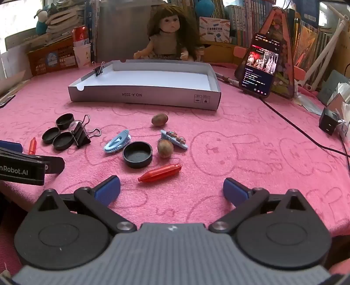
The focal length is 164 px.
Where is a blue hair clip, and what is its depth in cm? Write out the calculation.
Location: (117, 140)
Edges: (106, 153), (129, 133)
Size in the image = √((129 − 106)² + (153 − 133)²) = 30 px
Actual size ≈ 3.6 cm
Depth = focal length × actual size ÷ size in the image = 164 × 3.6 ÷ 30 = 19.7 cm
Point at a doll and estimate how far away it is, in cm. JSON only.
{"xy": [168, 37], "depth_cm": 46.1}
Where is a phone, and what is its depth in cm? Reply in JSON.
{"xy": [260, 66], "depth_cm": 32.0}
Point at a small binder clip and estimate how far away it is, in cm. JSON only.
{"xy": [99, 69], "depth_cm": 37.7}
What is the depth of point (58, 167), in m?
0.149
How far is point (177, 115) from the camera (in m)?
0.257
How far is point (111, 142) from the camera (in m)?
0.187
